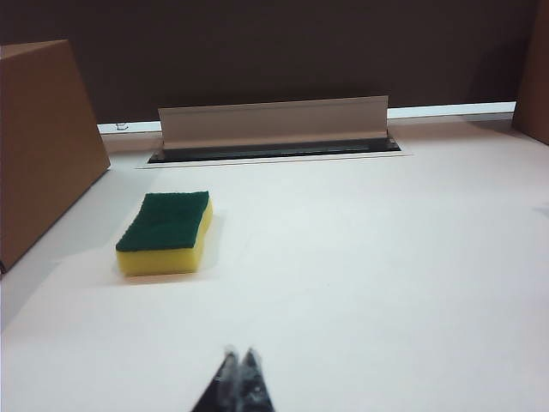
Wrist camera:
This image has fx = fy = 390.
Q1. Which one is more in the foreground, the surface at [104, 114] or the surface at [529, 364]?
A1. surface at [529, 364]

Q2. What is the distance between the surface at [123, 259] and the surface at [303, 286], measured point to point? (Unit: cm) Leave out the unit.
A2. 16.1

Q3. At what distance from the camera does the surface at [537, 21] appear? (Unit: cm) Leave out the unit.
A3. 53.9

